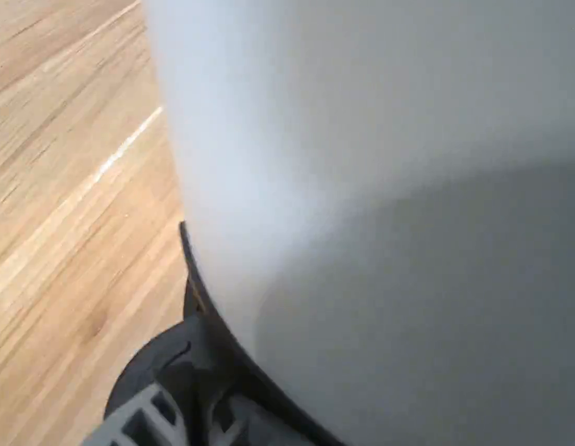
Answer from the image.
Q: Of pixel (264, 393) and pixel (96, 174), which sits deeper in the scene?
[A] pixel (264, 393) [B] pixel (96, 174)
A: B
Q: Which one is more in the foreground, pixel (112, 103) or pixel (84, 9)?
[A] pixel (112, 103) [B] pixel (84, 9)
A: A
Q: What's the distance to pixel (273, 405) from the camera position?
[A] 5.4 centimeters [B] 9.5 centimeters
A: B
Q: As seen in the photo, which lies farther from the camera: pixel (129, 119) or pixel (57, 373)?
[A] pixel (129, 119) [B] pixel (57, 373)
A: A
